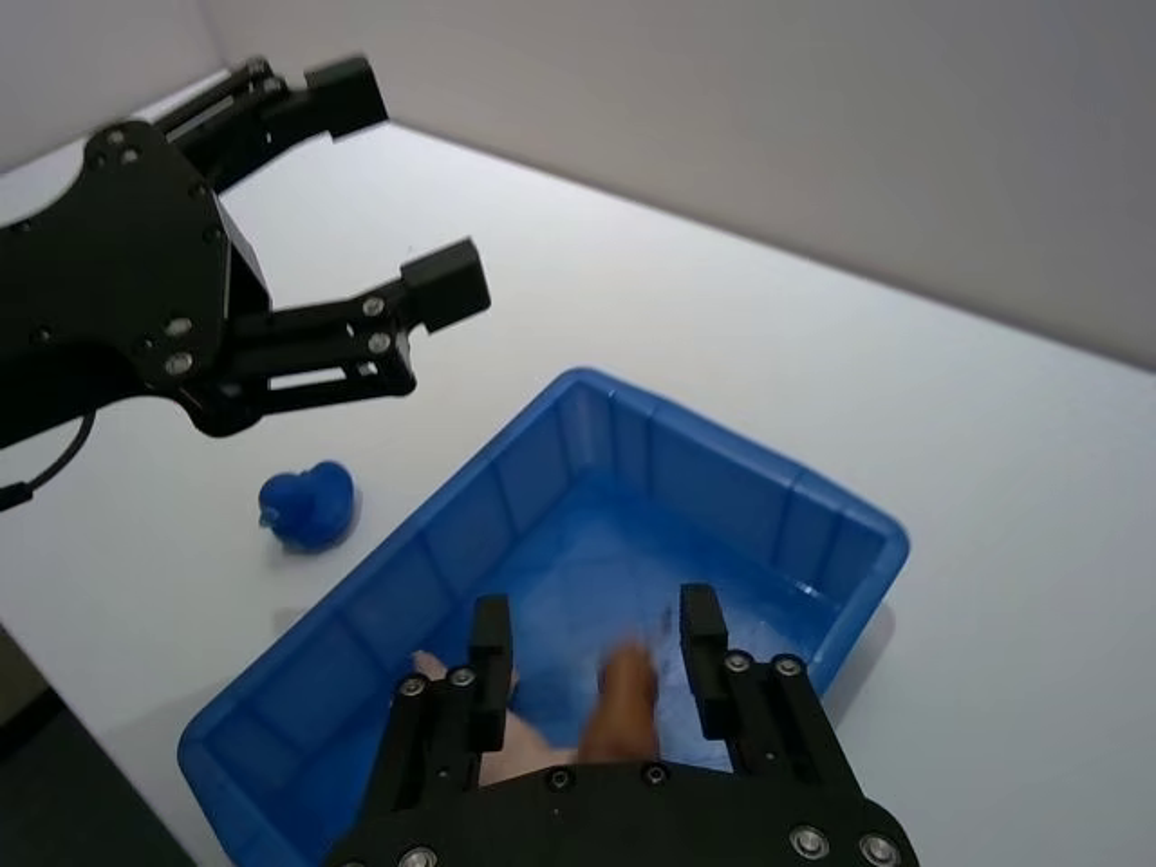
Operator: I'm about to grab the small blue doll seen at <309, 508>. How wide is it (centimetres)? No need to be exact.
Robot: 5 centimetres
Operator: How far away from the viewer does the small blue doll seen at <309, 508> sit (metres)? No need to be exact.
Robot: 0.38 metres
